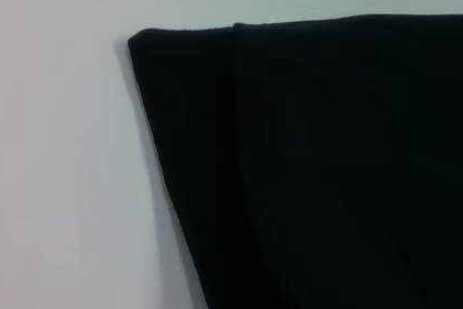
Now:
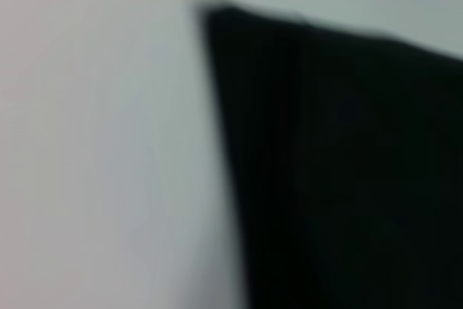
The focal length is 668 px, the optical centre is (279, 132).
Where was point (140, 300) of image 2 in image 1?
out of view
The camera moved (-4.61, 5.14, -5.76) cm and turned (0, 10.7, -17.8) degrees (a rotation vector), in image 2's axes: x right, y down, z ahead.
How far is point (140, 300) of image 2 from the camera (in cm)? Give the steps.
Match in image 1: out of view, so can't triangulate
Estimated depth: about 22.2 cm
